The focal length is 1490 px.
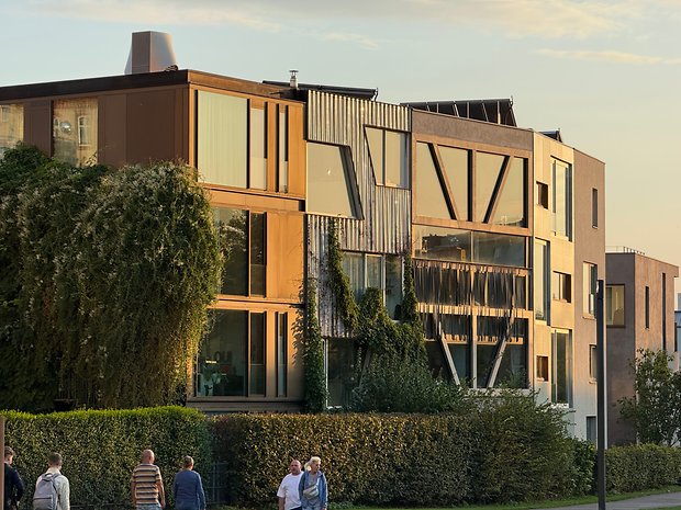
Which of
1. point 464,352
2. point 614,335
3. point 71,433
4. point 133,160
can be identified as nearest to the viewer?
point 71,433

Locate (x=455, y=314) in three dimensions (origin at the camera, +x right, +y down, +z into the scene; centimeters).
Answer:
(348, 180, 4525)

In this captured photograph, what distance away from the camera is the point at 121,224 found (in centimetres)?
3556

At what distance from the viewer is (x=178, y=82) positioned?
38.0m

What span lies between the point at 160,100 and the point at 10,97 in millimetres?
5030

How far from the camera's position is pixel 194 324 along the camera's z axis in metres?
35.9

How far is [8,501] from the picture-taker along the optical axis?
23203 millimetres

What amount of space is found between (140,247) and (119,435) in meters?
6.01

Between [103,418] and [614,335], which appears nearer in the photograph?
[103,418]

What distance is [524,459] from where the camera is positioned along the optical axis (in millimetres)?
39094

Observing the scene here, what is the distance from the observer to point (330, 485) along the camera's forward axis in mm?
34688

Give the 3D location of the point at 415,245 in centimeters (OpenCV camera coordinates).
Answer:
(224, -29, 4441)

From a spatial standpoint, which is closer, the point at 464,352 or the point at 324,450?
the point at 324,450

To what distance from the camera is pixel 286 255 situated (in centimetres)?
4034

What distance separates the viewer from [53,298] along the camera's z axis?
36.6 meters

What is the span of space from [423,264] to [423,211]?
1644 mm

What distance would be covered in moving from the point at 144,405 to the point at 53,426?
5.96 meters

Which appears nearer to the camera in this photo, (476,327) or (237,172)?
(237,172)

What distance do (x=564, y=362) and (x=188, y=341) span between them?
19.8 meters

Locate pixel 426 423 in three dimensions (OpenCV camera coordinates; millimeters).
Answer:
(2177, 4271, 37656)

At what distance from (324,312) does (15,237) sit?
8799 millimetres

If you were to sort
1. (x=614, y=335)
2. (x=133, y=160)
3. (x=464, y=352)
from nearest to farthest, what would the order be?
1. (x=133, y=160)
2. (x=464, y=352)
3. (x=614, y=335)

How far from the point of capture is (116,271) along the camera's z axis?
35.4 metres
